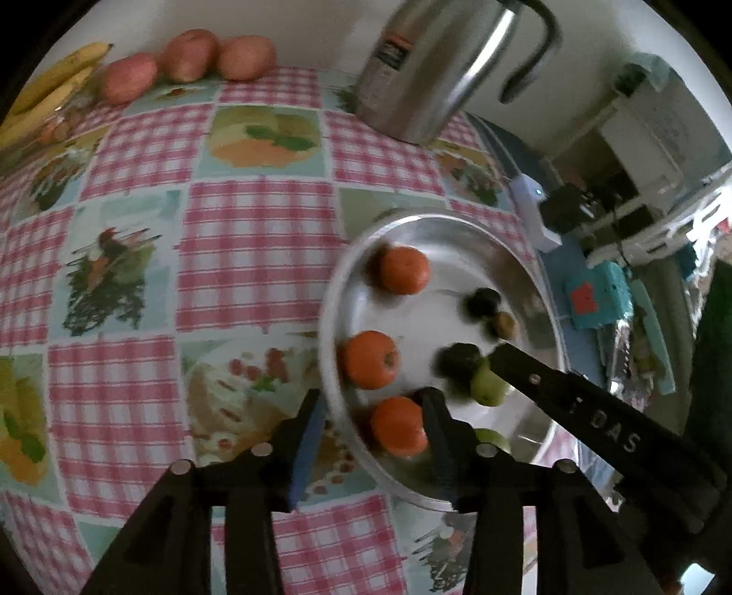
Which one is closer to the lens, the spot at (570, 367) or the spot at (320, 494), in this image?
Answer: the spot at (320, 494)
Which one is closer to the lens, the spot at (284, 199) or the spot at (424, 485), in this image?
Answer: the spot at (424, 485)
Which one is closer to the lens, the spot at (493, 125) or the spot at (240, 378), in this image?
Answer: the spot at (240, 378)
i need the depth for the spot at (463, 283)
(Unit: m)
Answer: 0.241 meters
